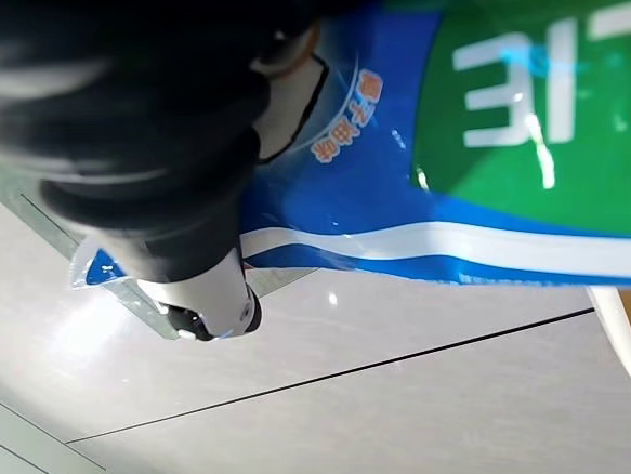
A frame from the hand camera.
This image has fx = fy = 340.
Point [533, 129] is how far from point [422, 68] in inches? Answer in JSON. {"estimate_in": 1.2}
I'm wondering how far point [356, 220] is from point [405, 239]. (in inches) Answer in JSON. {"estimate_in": 0.6}
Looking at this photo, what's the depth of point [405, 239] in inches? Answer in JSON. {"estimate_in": 4.0}
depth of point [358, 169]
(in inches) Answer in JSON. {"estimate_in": 3.9}
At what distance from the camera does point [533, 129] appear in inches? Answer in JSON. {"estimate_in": 3.2}
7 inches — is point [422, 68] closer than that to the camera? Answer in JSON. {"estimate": true}
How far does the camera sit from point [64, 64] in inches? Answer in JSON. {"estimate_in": 1.6}
